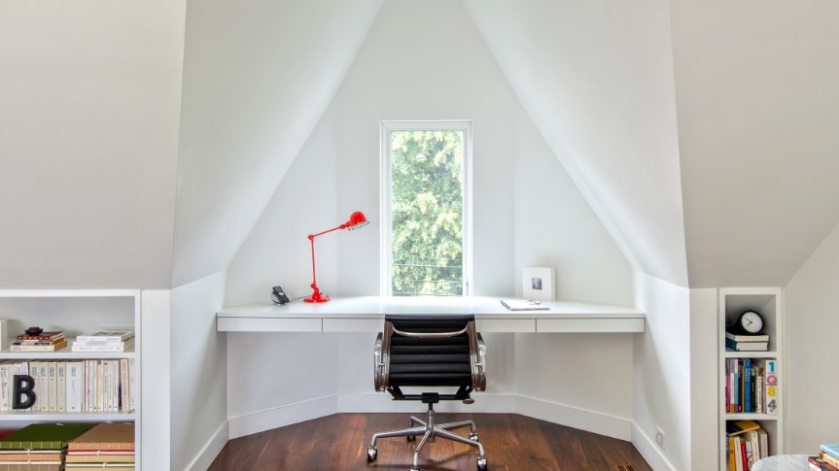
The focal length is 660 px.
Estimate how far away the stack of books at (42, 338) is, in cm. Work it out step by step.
Endpoints: (12, 343), (67, 343)
True size ≈ 29.6 cm
Apparent size = 67 − 12 = 55 px
Distance from the camera = focal length × true size ÷ apparent size = 660 × 29.6 ÷ 55 = 355.2 cm
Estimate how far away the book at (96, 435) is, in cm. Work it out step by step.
Endpoints: (68, 441), (134, 441)
True size ≈ 34.5 cm
Apparent size = 134 − 68 = 66 px
Distance from the camera = focal length × true size ÷ apparent size = 660 × 34.5 ÷ 66 = 345.0 cm
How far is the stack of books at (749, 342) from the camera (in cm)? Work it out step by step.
Endpoints: (725, 341), (769, 343)
True size ≈ 21.1 cm
Apparent size = √((769 − 725)² + (343 − 341)²) = 44 px
Distance from the camera = focal length × true size ÷ apparent size = 660 × 21.1 ÷ 44 = 316.5 cm
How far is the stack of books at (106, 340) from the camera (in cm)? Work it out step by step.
Endpoints: (72, 342), (134, 342)
True size ≈ 32.1 cm
Apparent size = 134 − 72 = 62 px
Distance from the camera = focal length × true size ÷ apparent size = 660 × 32.1 ÷ 62 = 341.7 cm
